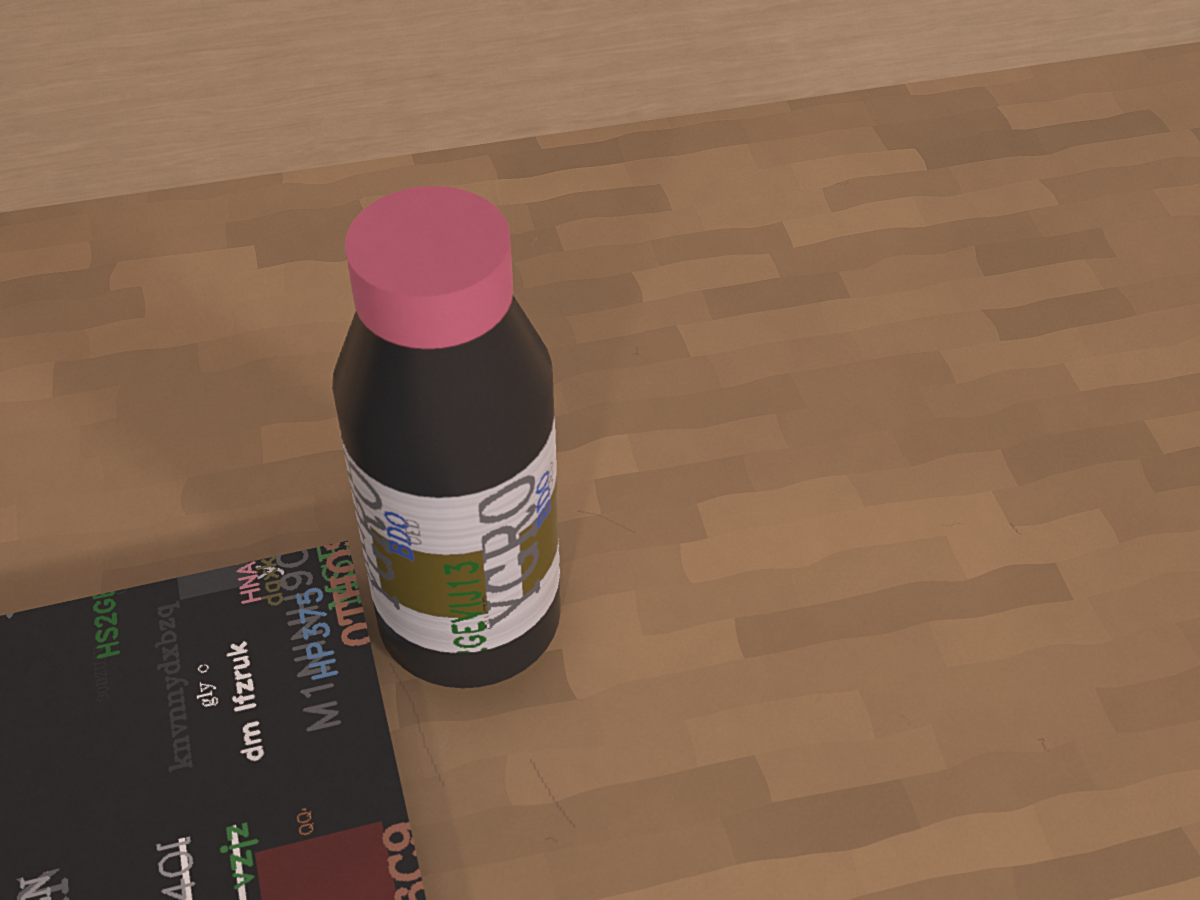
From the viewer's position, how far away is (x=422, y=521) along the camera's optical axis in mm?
310

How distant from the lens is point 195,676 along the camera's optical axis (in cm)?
34.7

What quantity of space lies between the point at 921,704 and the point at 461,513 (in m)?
0.120

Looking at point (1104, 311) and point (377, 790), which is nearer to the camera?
point (377, 790)

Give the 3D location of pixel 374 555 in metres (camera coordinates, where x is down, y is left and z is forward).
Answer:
(0.023, 0.048, 0.331)

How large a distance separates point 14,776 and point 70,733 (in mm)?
14

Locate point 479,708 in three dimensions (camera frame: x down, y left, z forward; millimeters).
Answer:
(59, 27, 353)

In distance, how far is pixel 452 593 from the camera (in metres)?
0.328

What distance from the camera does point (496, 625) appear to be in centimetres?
34.0

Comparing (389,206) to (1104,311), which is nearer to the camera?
(389,206)

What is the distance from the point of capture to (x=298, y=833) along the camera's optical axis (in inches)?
12.68

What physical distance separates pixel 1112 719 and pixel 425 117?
149.1 cm

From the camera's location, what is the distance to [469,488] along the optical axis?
11.91 inches

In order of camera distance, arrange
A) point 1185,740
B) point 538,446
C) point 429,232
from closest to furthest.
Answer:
1. point 429,232
2. point 538,446
3. point 1185,740

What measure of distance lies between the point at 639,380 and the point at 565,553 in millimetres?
61

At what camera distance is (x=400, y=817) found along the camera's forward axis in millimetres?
324

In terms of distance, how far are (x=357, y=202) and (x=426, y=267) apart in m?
0.200

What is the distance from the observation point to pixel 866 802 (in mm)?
338

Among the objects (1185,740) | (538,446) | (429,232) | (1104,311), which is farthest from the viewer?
(1104,311)

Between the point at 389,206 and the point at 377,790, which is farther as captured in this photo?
the point at 377,790

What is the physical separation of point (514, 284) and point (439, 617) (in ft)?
0.452

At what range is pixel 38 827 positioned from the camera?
323 mm

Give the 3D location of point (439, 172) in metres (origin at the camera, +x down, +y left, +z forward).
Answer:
(-0.085, 0.049, 0.476)
